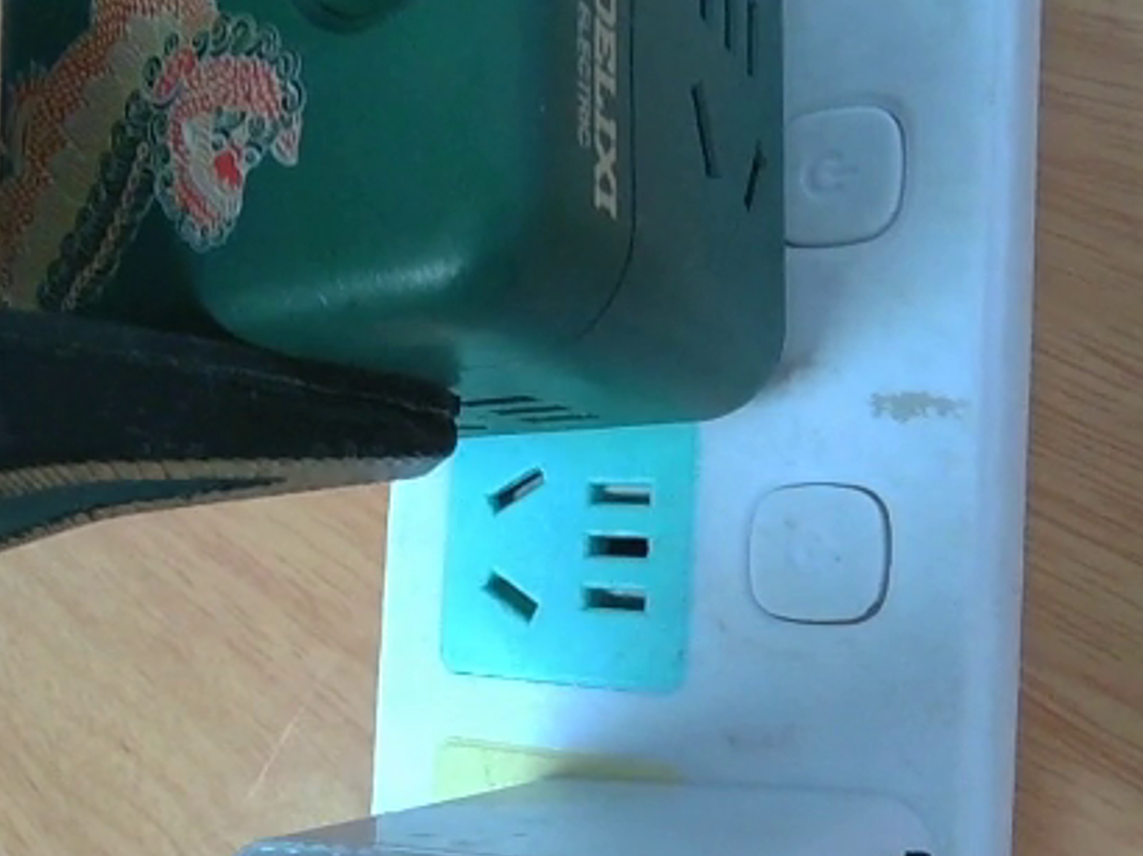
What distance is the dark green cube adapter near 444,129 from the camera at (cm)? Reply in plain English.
The dark green cube adapter near 444,129 appears at a camera distance of 7.2cm.
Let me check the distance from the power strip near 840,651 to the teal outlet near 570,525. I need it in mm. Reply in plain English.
The Euclidean distance from the power strip near 840,651 to the teal outlet near 570,525 measures 35mm.
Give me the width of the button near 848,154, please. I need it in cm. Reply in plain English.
The width across the button near 848,154 works out to 1.2cm.
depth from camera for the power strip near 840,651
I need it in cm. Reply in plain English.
Measured from the camera, the power strip near 840,651 is 11.7cm away.
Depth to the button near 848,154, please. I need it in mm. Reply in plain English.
The camera is separated from the button near 848,154 by 119mm.
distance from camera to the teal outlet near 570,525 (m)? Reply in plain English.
From where the picture was taken, the teal outlet near 570,525 is about 0.132m away.
